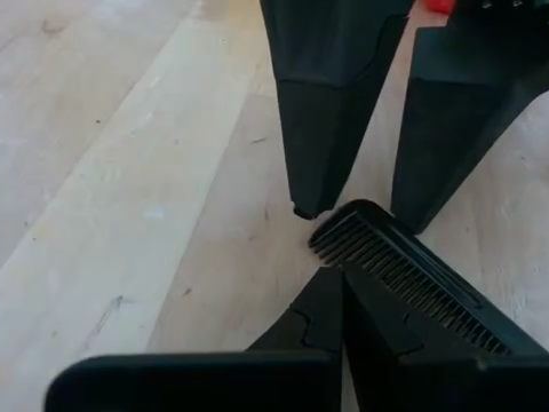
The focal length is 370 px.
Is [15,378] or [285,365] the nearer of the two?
[285,365]

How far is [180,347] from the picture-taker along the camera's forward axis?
10.2cm

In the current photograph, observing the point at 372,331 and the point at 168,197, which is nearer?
the point at 372,331

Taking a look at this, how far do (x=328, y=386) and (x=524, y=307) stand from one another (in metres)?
0.10

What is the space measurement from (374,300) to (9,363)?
0.316 feet

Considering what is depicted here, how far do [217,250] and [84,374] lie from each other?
0.260 ft

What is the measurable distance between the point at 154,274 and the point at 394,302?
7.0 cm

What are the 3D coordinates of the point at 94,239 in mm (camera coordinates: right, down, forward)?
(-55, 10, 118)

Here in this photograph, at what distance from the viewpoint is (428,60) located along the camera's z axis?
0.11 meters

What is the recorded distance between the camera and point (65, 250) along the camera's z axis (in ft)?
0.38

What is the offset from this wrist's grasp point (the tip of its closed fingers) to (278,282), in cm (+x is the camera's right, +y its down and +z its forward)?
(-1.8, 0.2, 0.3)

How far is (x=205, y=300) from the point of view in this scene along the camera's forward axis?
0.354ft

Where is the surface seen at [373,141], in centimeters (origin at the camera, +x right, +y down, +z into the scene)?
(4.0, -2.6, 14.7)

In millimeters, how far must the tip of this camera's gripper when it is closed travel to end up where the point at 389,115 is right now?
82

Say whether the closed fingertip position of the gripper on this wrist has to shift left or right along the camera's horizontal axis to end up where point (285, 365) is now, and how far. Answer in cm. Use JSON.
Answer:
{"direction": "left", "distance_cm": 1.8}

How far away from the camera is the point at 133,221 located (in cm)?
12.2

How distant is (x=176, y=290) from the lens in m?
0.11

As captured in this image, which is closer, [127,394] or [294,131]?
[127,394]

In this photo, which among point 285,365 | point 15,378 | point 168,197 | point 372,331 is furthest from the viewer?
point 168,197

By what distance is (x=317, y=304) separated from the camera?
7.6 cm

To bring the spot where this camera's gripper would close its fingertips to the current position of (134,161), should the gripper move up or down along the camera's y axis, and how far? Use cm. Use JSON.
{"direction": "up", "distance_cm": 3.6}

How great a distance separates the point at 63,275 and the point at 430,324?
0.330 feet

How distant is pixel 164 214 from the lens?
0.404 feet

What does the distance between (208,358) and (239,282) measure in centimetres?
7.5

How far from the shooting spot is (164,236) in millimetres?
119

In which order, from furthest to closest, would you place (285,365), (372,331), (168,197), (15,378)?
(168,197), (15,378), (372,331), (285,365)

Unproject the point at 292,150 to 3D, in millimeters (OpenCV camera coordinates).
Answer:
(5, -16, 110)
